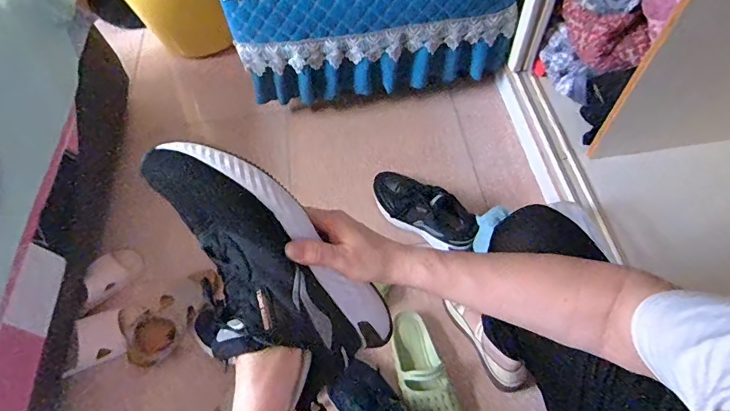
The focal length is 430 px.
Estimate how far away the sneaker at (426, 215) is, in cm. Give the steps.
Edge pixels: (373, 181), (474, 239)
Real size parallel to the image plane ≈ 28.0 cm
Size in pixels = √((474 - 373)² + (239 - 181)²) = 116 px
Depth = focal length × real size / size in pixels = 430 × 28.0 / 116 = 103.8 cm
